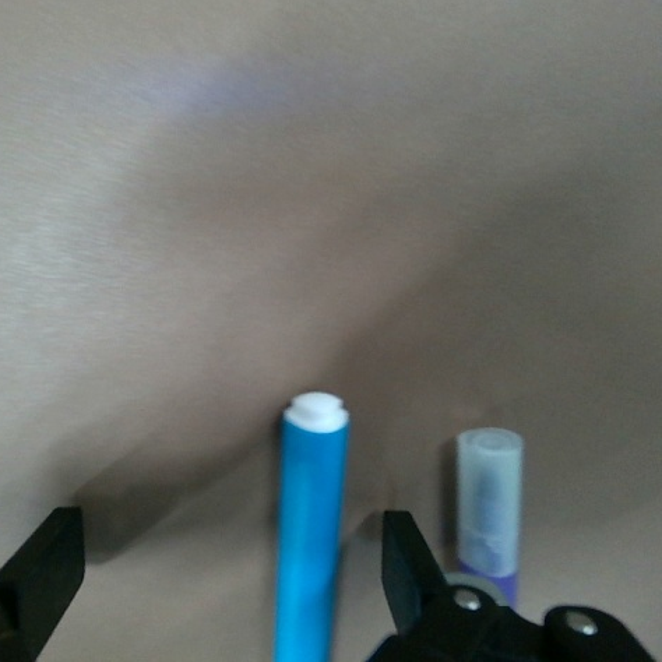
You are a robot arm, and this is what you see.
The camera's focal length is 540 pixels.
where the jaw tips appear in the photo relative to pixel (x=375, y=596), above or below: above
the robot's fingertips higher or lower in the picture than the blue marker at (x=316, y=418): lower
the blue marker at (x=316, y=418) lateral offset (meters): right 0.021
